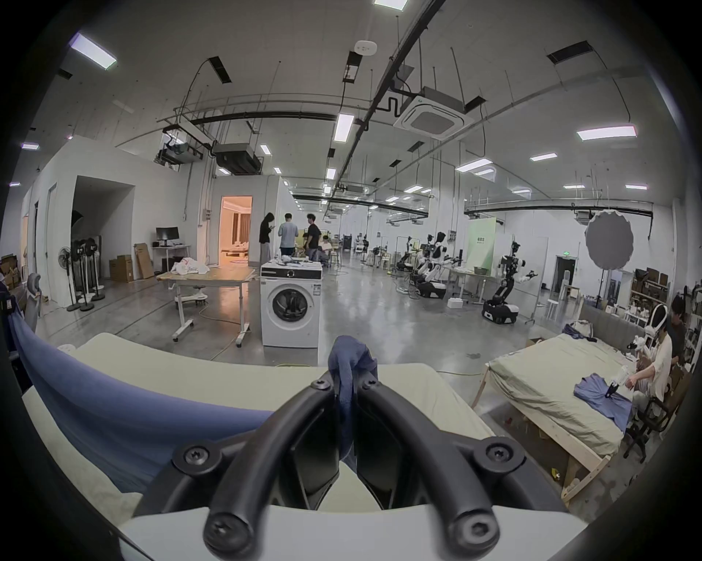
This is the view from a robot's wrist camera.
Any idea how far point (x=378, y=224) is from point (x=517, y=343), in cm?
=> Roughly 641.2 centimetres.
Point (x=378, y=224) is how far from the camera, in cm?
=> Roughly 780.4 centimetres.
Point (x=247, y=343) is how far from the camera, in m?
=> Roughly 1.980 metres.
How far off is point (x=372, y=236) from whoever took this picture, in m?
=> Roughly 7.852 metres.
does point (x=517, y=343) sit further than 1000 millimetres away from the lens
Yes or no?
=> Yes.
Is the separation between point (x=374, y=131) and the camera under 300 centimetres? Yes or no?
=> No.
